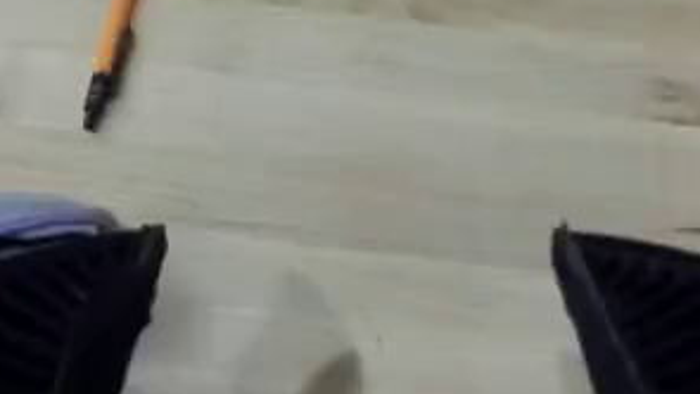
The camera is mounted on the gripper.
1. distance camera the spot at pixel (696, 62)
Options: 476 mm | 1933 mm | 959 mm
476 mm
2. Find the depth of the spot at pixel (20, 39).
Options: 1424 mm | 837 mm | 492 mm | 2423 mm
492 mm
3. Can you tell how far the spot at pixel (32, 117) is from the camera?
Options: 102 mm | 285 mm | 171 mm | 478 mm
478 mm
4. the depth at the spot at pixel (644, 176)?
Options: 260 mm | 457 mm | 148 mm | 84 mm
457 mm
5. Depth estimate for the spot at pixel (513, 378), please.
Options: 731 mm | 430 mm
430 mm
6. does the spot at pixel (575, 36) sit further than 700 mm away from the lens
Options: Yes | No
No
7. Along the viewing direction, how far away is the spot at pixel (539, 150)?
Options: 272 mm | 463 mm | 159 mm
463 mm
